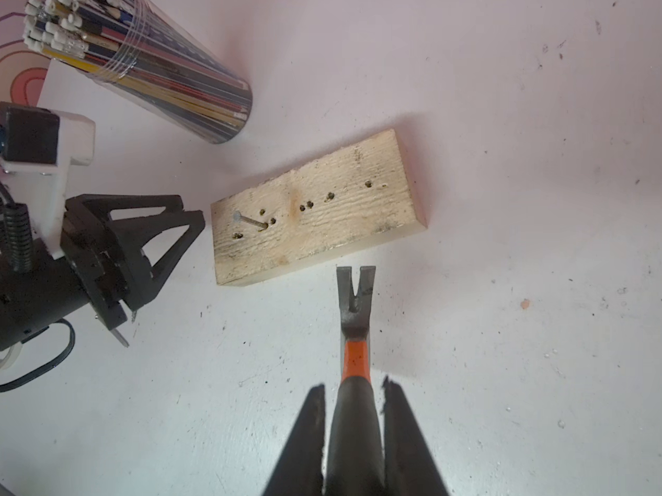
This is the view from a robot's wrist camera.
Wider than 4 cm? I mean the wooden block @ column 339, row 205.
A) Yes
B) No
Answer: A) Yes
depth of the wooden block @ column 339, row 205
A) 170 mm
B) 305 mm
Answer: B) 305 mm
